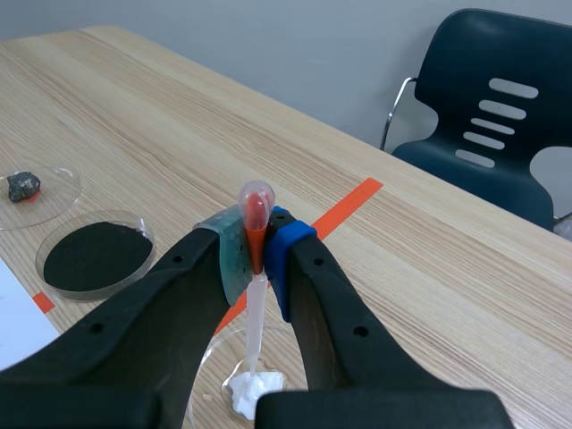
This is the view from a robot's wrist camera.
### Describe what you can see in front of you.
My black gripper is holding a clear plastic dropper over a wooden table with clear round dishes holding a dark rock, black powder and a white material, and a dark blue chair stands behind the table.

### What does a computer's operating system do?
It manages the computer's hardware and lets other programs run on it.

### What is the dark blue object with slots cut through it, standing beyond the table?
It is a chair.

### How far into the scene is the dropper @ (x=255, y=326), counting from the camera?
16 centimeters

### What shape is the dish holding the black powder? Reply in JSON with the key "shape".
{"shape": "round"}

